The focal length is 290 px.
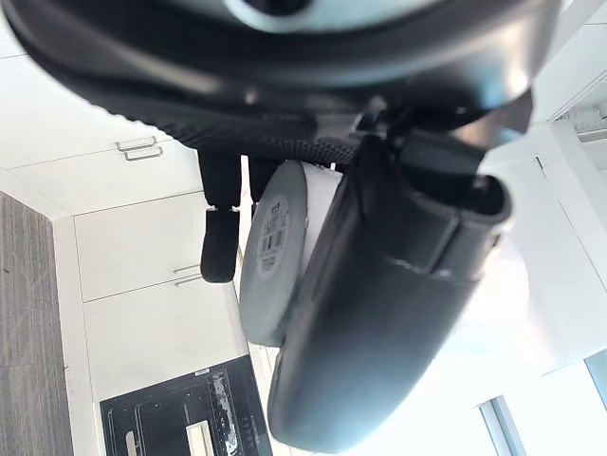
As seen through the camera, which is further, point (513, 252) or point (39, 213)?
point (39, 213)

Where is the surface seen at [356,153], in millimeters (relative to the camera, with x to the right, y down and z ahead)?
(8, -18, 61)

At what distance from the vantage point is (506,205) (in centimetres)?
5.5

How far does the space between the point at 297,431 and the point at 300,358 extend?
0.092 feet

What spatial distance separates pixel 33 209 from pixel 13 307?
0.449 metres

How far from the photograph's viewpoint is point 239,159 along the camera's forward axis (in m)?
0.129

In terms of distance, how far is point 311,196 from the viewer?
0.088 m

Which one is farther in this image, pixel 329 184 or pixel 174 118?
pixel 329 184

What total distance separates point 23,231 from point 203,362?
0.928 m

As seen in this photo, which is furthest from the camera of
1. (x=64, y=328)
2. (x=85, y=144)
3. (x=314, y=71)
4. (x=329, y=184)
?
(x=64, y=328)

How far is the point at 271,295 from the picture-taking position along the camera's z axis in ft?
0.295

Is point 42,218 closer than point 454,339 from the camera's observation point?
No

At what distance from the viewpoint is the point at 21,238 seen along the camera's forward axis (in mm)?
1168

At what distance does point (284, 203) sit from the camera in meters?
0.100

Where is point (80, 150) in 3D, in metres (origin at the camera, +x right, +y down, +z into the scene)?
(-0.849, -0.314, 1.039)

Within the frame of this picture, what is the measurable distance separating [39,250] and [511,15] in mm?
1739

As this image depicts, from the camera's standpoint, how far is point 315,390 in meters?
0.077

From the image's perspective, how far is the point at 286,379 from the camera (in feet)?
0.267

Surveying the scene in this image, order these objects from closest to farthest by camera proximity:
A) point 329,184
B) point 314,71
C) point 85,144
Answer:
point 314,71 → point 329,184 → point 85,144

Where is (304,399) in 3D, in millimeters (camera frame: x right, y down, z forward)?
(-3, 44, 79)

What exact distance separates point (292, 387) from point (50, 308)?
5.383ft

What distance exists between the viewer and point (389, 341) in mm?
67

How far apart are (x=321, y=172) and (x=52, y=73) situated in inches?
2.63
